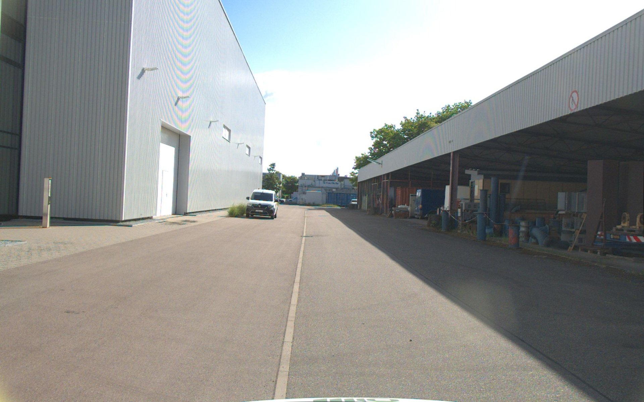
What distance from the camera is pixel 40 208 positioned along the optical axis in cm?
2027

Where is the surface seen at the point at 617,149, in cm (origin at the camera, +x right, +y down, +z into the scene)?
(1531, -242, 2861)

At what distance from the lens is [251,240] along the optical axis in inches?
710

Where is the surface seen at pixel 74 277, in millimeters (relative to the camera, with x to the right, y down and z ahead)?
(-4049, 1228, 8689)

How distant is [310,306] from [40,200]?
16299 millimetres

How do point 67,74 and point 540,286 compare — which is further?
point 67,74

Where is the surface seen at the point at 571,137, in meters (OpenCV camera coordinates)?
(12.98, -3.07, 28.78)

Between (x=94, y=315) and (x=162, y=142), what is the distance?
885 inches

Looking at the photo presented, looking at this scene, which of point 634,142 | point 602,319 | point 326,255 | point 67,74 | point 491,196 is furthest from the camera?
point 634,142

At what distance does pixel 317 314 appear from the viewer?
7.17m

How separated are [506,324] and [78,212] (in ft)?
58.7

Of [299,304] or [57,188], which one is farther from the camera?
[57,188]

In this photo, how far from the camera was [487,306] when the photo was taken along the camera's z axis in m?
7.88

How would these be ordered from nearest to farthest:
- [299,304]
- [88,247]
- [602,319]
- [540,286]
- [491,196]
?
[602,319], [299,304], [540,286], [88,247], [491,196]

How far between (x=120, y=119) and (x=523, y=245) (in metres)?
15.2

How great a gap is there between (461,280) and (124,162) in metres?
14.5

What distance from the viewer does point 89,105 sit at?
20310 millimetres

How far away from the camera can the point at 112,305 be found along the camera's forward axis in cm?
693

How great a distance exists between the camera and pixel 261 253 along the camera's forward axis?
47.4 ft

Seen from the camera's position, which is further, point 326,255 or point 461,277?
point 326,255

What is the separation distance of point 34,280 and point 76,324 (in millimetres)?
2787

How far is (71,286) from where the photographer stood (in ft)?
25.6

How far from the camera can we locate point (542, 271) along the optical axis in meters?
12.0
